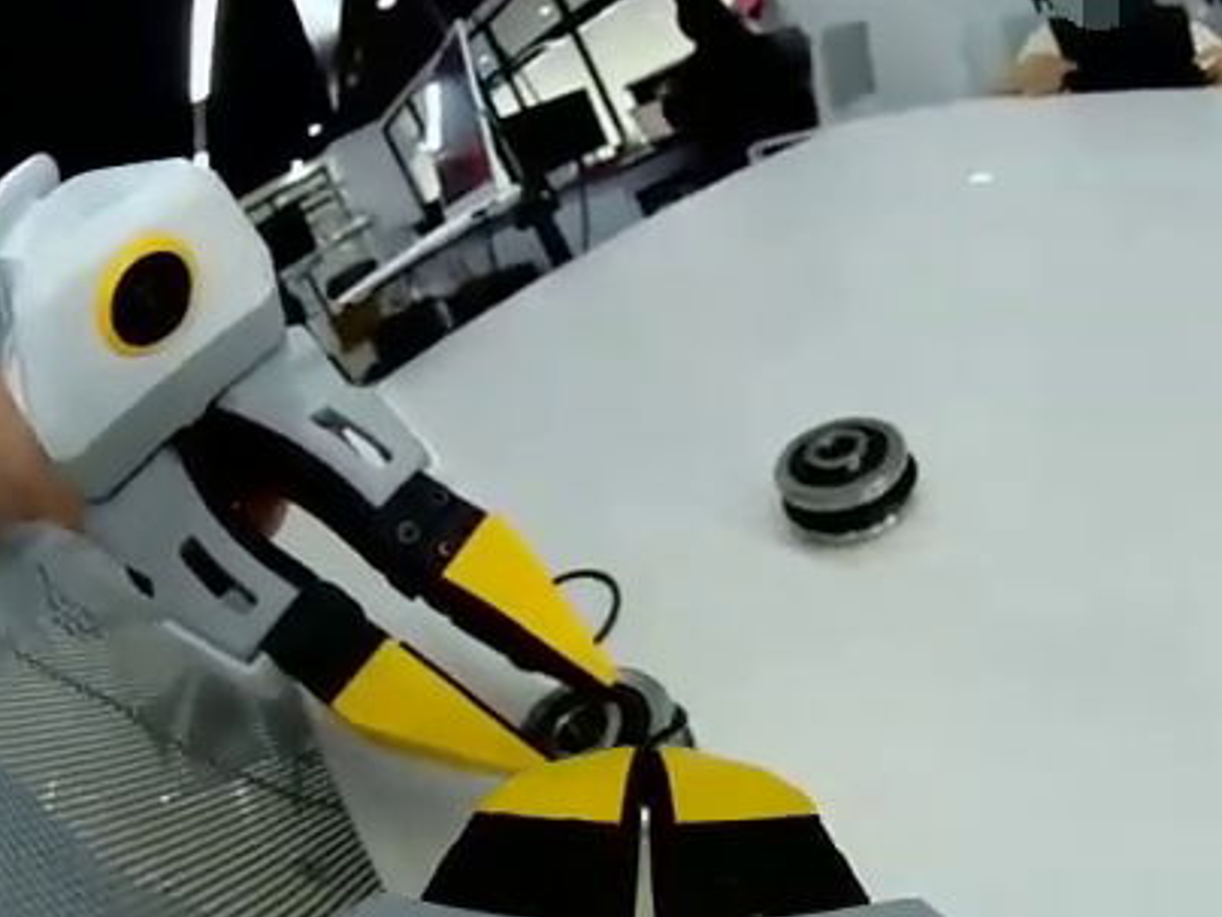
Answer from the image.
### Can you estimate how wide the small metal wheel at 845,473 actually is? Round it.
0.04 m

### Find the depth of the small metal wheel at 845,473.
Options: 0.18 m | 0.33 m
0.18 m

